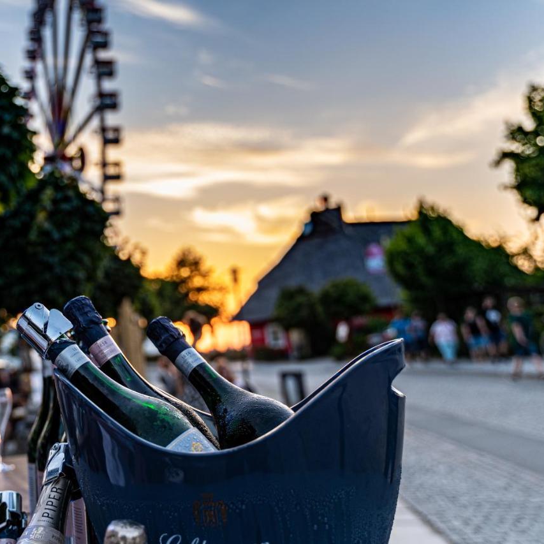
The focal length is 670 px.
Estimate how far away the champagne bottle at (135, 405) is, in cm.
66.0
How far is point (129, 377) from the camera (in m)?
0.75
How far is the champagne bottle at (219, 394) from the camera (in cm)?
74.9
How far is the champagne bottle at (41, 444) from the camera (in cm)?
121.1
